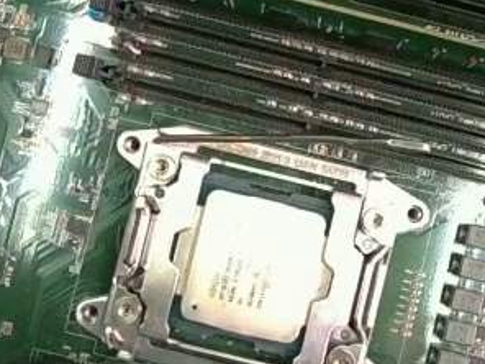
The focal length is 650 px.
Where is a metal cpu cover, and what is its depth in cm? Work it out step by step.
Location: (259, 245)
Edges: (125, 239), (378, 303)
Size in pixels = sqrt((378 - 125)^2 + (303 - 239)^2) = 261 px
Physical size ≈ 8.1 cm
Depth = focal length * physical size / size in pixels = 650 * 8.1 / 261 = 20.2 cm
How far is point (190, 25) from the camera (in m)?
0.204
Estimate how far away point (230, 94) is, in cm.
20.7
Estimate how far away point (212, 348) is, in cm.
20.7
